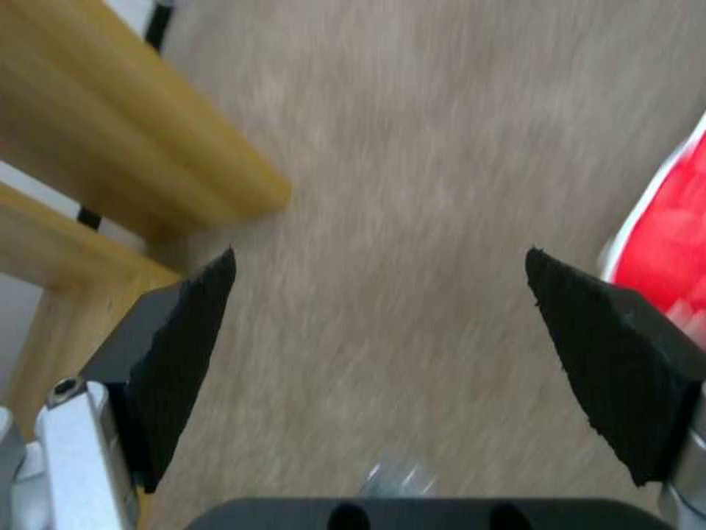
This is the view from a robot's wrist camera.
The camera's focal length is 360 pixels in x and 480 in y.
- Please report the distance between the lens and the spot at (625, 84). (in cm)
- 30.5 cm.
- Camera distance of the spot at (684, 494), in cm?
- 6.9 cm, roughly.
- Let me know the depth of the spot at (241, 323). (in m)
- 0.485 m or so.
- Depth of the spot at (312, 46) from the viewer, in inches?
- 24.1 in from the camera.
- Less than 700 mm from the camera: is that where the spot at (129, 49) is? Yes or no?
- yes
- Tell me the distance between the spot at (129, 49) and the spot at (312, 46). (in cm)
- About 33.5 cm, straight-line.
